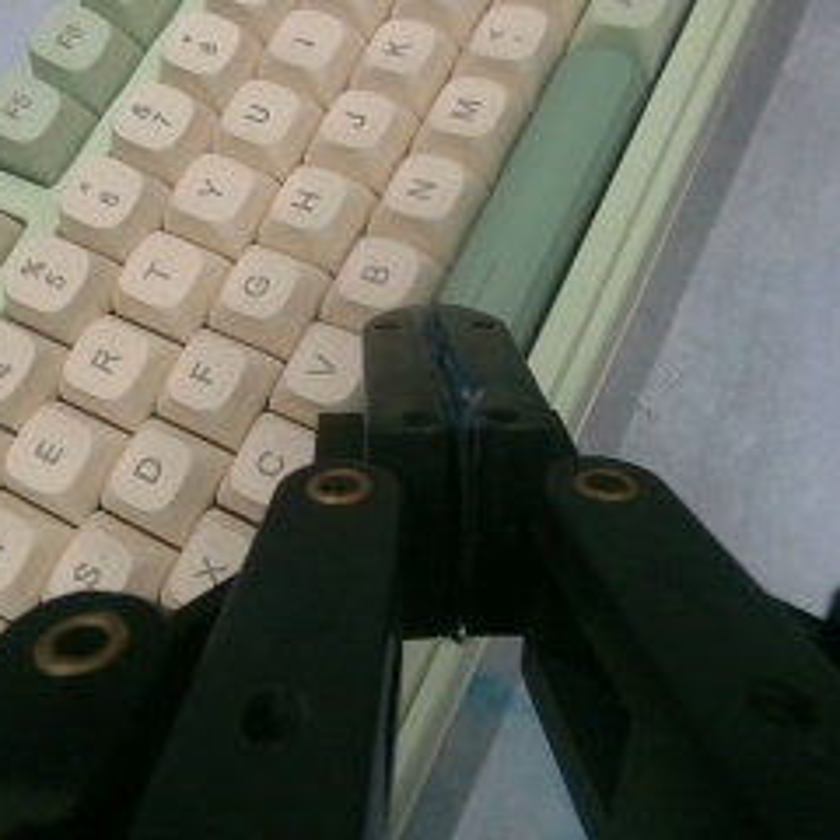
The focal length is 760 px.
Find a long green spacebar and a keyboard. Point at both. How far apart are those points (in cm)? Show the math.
Long green spacebar: at (526, 236), depth ≈ 13.1 cm
Keyboard: at (243, 173), depth ≈ 14.4 cm
Gap in the image plane ≈ 5.3 cm
Depth gap = 14.4 − 13.1 = 1.3 cm
Straight-line distance = √(gap in the image plane² + depth gap²) = √(5.3² + 1.3²) = 5.5 cm
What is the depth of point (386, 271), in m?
0.132
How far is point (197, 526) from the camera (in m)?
0.125
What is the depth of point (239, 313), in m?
0.134
